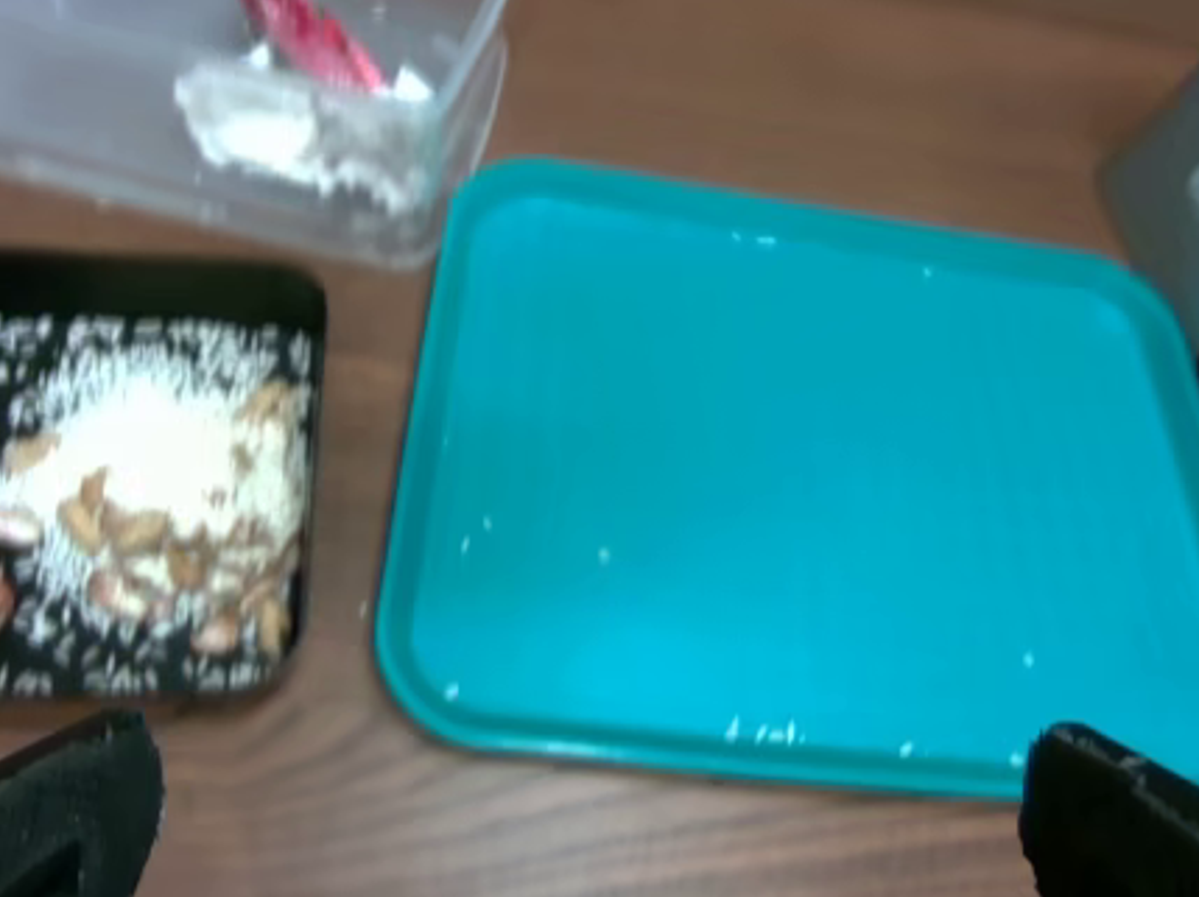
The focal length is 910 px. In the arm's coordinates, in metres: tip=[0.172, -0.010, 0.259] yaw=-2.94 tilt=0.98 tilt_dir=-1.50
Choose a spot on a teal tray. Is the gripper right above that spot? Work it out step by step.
Teal tray: at (820, 535)
Spot straight below the gripper: (446, 887)
Gap right in the picture ≈ 0.158 m
Gap up in the picture ≈ 0.149 m
Picture right, in the arm's axes = (cos(yaw), sin(yaw)) = (cos(-2.94), sin(-2.94)) = (-0.980, -0.200)
Picture up, in the arm's axes = (-sin(yaw), cos(yaw)) = (0.200, -0.980)
Move = gap right × picture right + gap up × picture up = 0.158 × (-0.980, -0.200) + 0.149 × (0.200, -0.980) = (-0.125, -0.178) m
Target = tip + move = (0.172, -0.010) + (-0.125, -0.178) = (0.047, -0.188) m
Distance to move = √((-0.125)² + (-0.178)²) = 0.218 m
Lined up (within 0.02 m)? 0.218 ≥ 0.02, so no
